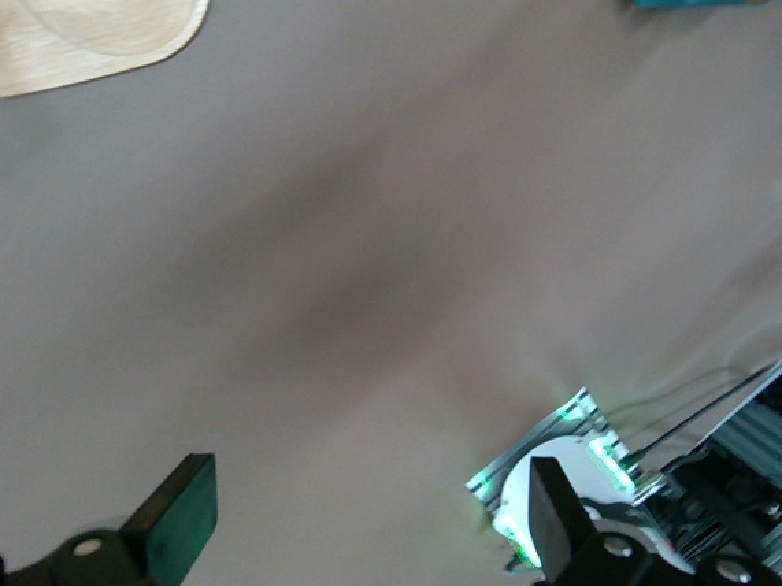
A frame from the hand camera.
What depth does the camera see the cutting board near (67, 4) at? Answer in mm. No need to be exact.
360 millimetres.
Need to align with the cutting board: what's my horizontal and vertical correction? Answer in mm. No need to be exact.
Left by 223 millimetres, then up by 221 millimetres.
